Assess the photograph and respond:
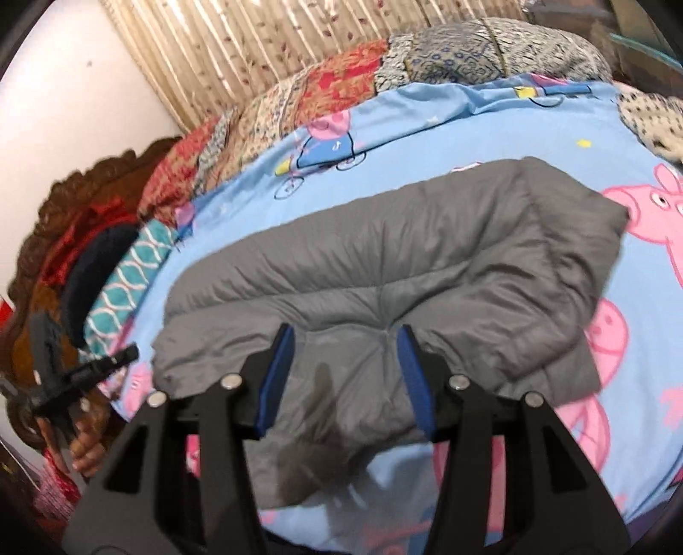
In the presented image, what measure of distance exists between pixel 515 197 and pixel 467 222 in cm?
3.5

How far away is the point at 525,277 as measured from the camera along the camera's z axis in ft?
0.369

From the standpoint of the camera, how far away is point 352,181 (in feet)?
1.499

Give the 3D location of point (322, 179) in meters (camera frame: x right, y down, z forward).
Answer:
(-0.044, -0.187, 0.520)

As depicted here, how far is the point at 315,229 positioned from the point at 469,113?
0.453 m

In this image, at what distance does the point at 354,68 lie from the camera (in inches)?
22.43

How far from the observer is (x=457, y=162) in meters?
0.341

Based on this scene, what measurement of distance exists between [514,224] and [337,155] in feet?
1.567

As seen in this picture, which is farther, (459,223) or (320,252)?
(320,252)

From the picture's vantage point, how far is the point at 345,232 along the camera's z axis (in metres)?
0.188

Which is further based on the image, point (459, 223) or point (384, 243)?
point (384, 243)

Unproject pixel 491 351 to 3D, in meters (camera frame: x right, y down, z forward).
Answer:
(0.072, 0.039, 0.110)

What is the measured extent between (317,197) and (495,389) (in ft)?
1.416

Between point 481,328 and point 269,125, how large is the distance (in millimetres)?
759

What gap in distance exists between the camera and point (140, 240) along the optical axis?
0.706 meters

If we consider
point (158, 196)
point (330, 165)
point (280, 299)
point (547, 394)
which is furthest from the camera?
point (158, 196)

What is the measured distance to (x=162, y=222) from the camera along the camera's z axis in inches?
31.37

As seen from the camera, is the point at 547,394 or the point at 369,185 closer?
the point at 547,394

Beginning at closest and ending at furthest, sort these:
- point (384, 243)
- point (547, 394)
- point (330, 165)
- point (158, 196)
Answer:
point (547, 394), point (384, 243), point (330, 165), point (158, 196)

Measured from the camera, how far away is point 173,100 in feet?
3.563

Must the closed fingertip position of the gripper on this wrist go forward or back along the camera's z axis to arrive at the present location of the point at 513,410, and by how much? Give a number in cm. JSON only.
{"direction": "back", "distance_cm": 6.7}

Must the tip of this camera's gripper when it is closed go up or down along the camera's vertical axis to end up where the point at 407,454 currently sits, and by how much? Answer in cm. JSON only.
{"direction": "down", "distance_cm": 8.6}

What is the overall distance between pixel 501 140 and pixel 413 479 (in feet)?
1.439

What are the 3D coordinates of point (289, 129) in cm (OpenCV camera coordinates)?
(-14.3, -36.9, 60.6)

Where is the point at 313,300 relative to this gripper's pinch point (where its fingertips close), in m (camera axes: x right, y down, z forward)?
(-0.023, -0.015, 0.057)

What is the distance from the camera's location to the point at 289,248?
0.204 metres

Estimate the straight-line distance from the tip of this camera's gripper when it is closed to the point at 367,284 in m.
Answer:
0.056
